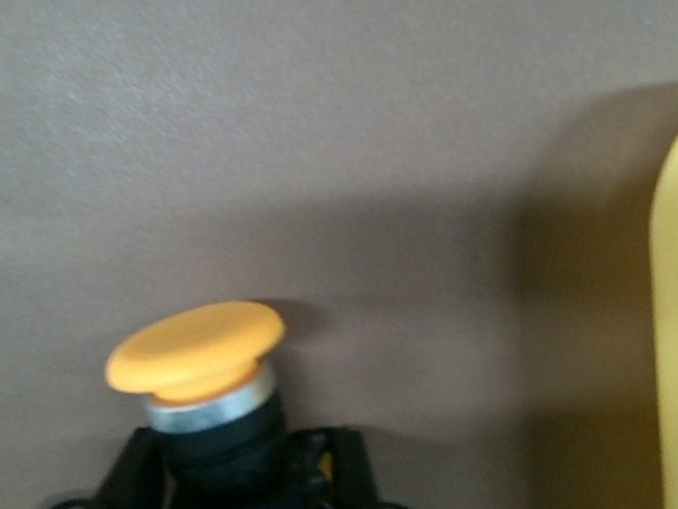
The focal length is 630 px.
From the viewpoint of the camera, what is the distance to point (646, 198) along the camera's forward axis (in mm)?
148

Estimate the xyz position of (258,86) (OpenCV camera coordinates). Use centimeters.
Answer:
(-1.9, -4.0, 14.6)

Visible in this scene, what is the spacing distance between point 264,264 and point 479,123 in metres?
0.061

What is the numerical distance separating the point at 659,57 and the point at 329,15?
75mm

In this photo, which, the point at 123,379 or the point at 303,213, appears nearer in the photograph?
the point at 123,379

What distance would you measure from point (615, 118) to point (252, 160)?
0.084 meters

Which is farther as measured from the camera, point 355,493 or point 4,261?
point 4,261

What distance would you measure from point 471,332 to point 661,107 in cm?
6.7

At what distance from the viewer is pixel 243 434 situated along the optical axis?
0.129 metres

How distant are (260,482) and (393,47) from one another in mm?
101

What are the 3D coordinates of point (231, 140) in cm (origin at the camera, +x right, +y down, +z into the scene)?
(-2.6, -2.7, 14.7)

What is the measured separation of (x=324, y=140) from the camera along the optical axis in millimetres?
148

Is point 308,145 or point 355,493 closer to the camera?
point 355,493

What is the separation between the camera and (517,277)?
151 mm

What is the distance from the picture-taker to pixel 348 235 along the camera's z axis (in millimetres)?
151

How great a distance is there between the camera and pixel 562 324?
15.2 centimetres

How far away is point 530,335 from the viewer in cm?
15.3

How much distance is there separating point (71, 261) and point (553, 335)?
119 mm

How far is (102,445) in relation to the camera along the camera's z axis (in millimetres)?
159

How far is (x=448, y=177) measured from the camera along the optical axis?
0.487 feet

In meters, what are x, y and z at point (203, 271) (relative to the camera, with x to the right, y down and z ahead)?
(-0.033, 0.004, 0.152)
